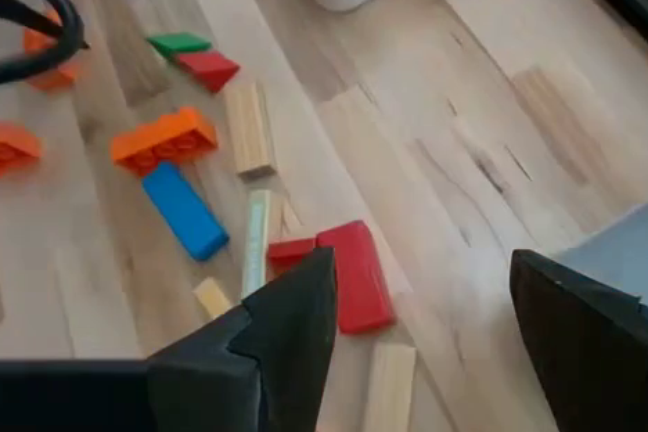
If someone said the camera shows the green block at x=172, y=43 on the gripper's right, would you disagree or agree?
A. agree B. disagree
B

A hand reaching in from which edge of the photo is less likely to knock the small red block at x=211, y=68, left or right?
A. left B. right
B

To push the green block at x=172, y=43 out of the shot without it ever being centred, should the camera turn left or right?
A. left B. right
B

